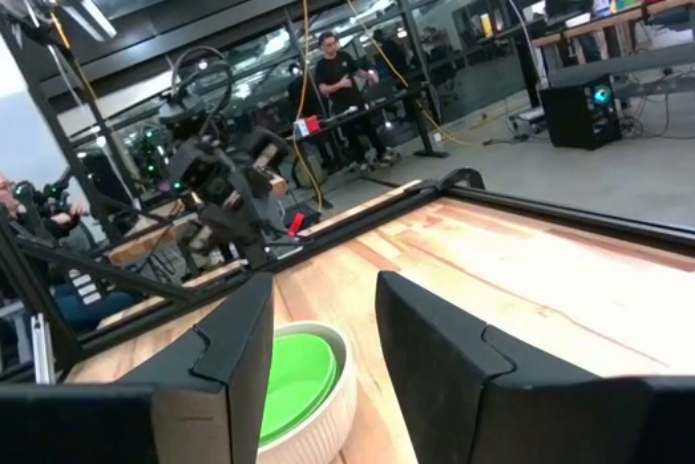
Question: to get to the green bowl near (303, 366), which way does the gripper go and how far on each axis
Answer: 0.2cm left, 19.0cm down, 21.0cm forward.

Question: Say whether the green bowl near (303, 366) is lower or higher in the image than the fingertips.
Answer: Lower.

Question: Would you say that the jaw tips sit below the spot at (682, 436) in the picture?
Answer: No.

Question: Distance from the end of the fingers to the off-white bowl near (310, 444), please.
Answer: 22.3cm.

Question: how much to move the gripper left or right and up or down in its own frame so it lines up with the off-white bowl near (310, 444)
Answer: 0.1cm right, 18.5cm down.

